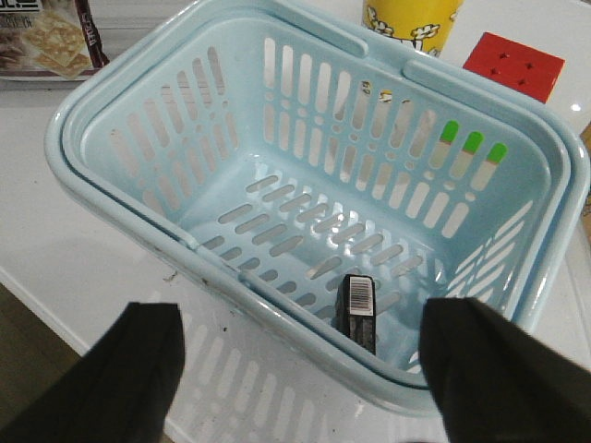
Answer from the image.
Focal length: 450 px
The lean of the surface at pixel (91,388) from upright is 47°.
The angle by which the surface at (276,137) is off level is 84°.
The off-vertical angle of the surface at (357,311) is 87°.
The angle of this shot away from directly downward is 30°.
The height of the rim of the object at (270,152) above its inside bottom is 0.179m.
